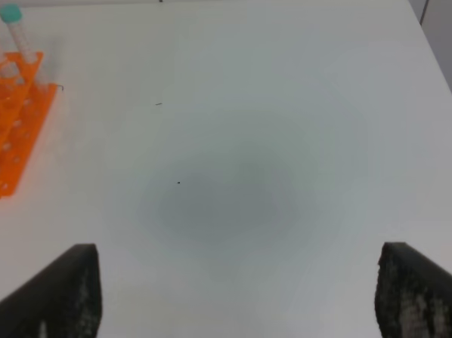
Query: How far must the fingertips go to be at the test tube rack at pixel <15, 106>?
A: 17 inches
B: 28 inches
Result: A
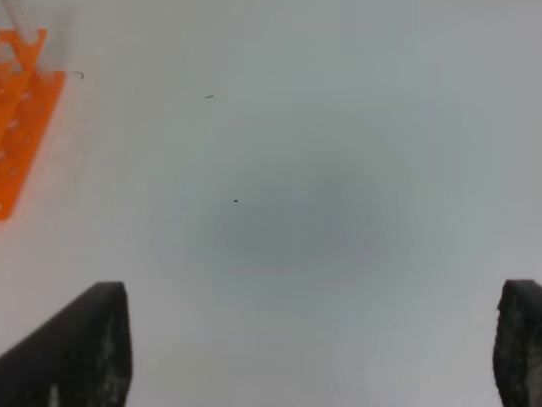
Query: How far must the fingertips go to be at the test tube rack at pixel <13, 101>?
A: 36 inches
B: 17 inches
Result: B
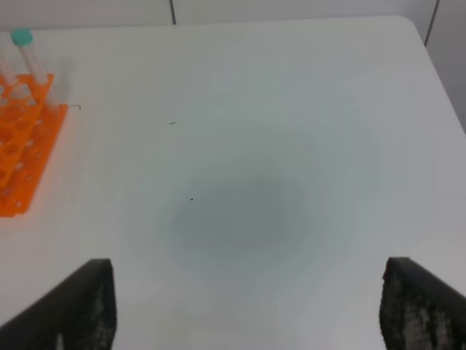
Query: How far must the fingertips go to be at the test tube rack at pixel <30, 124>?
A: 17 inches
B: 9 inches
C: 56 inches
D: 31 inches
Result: A
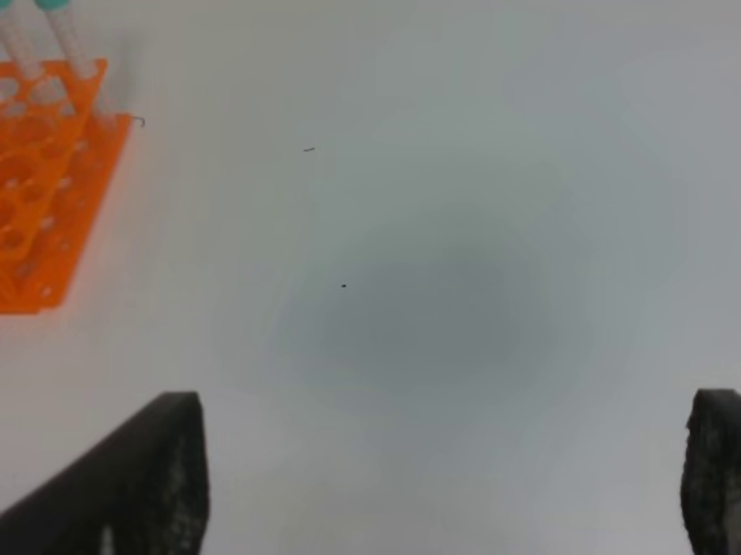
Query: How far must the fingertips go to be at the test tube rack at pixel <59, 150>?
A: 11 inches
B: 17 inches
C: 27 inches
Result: B
